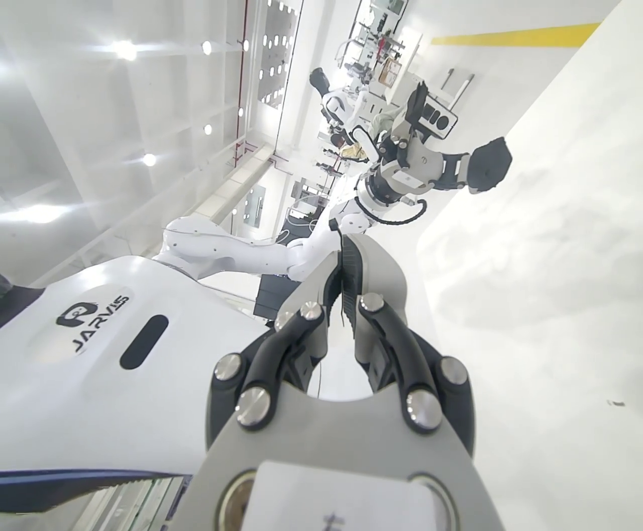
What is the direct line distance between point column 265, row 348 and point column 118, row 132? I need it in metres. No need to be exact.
5.7
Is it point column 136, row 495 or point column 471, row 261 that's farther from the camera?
point column 136, row 495
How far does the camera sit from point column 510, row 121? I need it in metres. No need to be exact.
1.5
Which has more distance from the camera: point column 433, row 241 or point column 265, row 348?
point column 433, row 241
